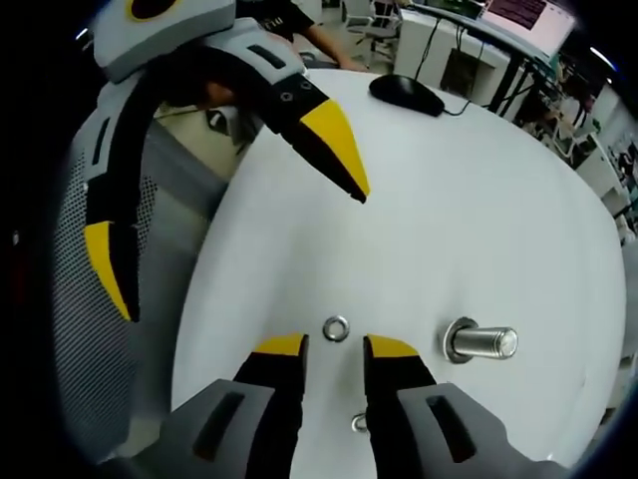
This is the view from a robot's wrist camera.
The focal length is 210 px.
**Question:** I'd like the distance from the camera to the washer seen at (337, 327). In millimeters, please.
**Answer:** About 145 mm

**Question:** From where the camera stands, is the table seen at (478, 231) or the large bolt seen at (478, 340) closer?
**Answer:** The large bolt

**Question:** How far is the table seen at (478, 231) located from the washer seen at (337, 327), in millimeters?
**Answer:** About 159 mm

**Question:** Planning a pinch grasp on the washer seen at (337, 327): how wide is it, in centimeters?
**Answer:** About 1.9 cm

